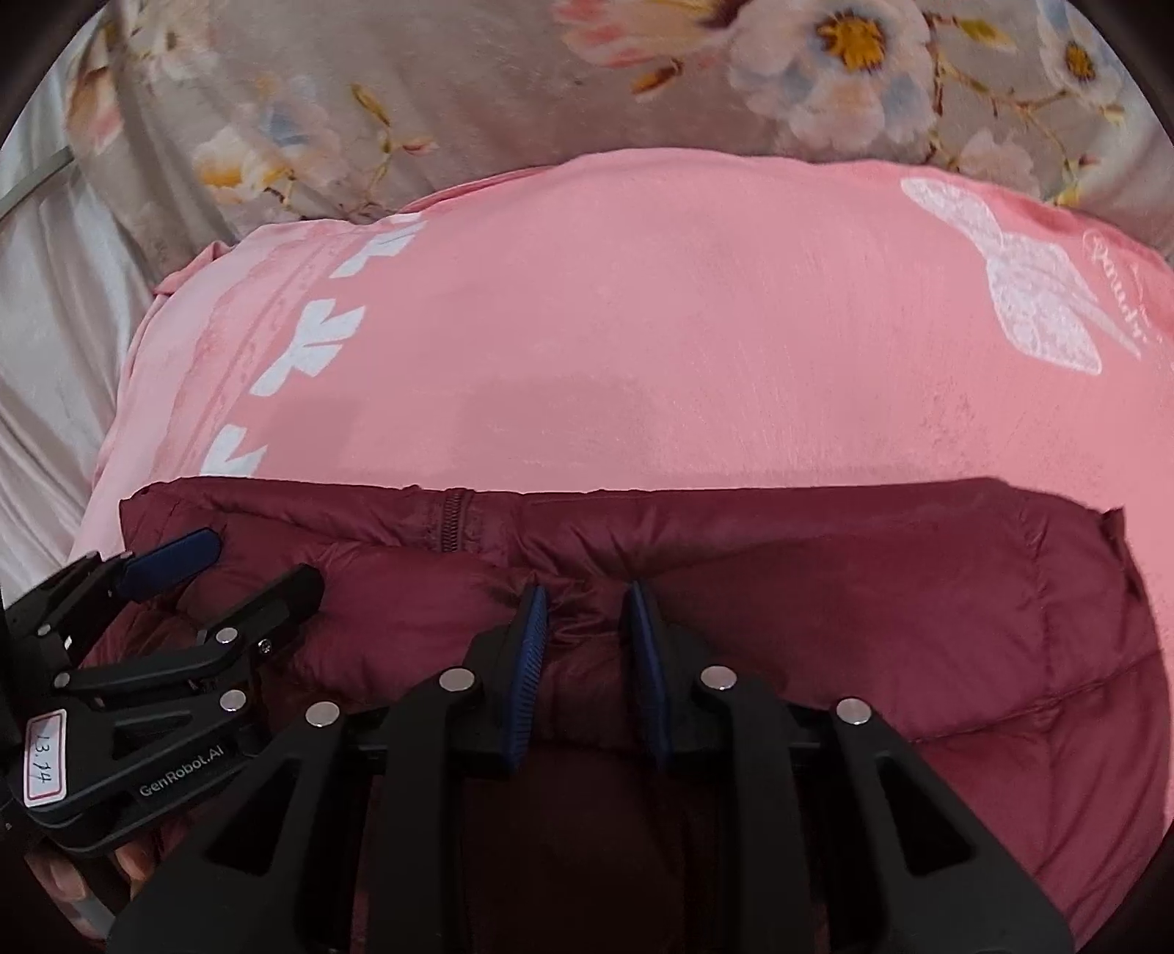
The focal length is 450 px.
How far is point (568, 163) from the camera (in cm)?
37.4
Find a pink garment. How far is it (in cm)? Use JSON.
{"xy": [650, 319], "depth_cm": 23.6}
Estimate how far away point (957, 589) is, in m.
0.090
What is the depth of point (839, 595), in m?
0.096
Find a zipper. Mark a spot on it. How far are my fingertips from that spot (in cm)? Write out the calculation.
Where the fingertips would meet: pixel (589, 600), depth ≈ 12.9 cm
Zipper: pixel (458, 498), depth ≈ 13.6 cm
Forward = object depth - fingertip depth = 13.6 - 12.9 = 0.7 cm
Right of the fingertips ≈ -4.1 cm
Down from the fingertips ≈ -2.9 cm
Total distance = sqrt(forward^2 + right^2 + down^2) = sqrt(0.7^2 + (-4.1)^2 + (-2.9)^2) = 5.1 cm
